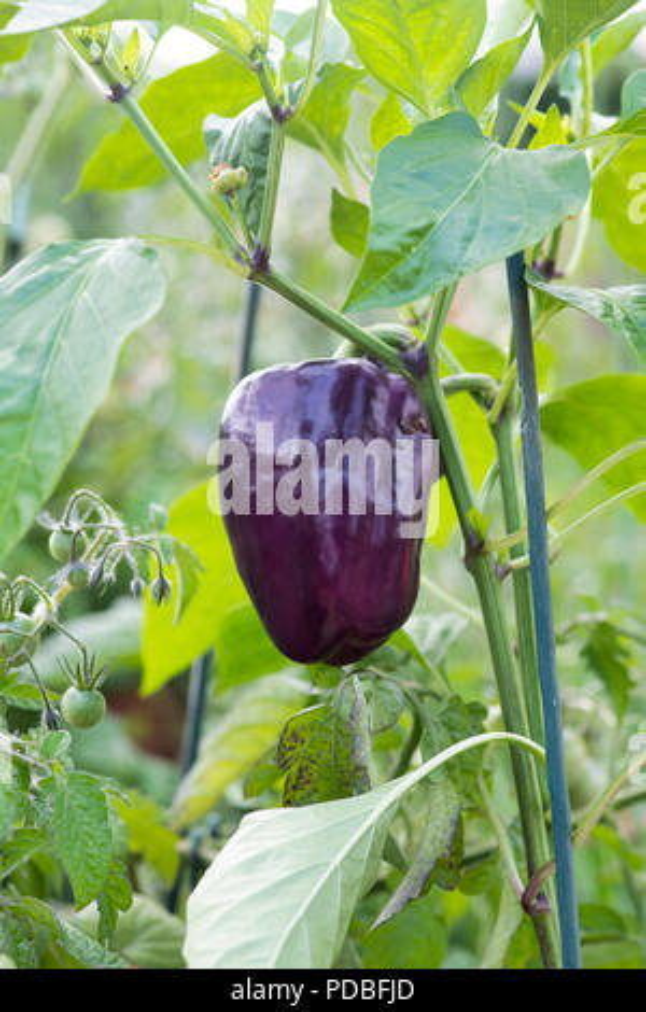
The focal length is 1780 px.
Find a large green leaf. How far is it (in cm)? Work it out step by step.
Location: (296, 879)
Opposite edges: (190, 965), (494, 735)
Size in pixels = √((494 - 190)² + (965 - 735)²) = 381 px
Real size ≈ 11.6 cm
Depth = focal length × real size / size in pixels = 1780 × 11.6 / 381 = 54.2 cm
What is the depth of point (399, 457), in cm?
59.1
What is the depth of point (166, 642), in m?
0.79
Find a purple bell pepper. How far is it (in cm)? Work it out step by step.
Location: (317, 541)
Opposite edges: (317, 360), (334, 664)
Size in pixels = √((334 - 317)² + (664 - 360)²) = 304 px
Real size ≈ 10.2 cm
Depth = focal length × real size / size in pixels = 1780 × 10.2 / 304 = 59.7 cm
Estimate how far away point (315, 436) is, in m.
0.59
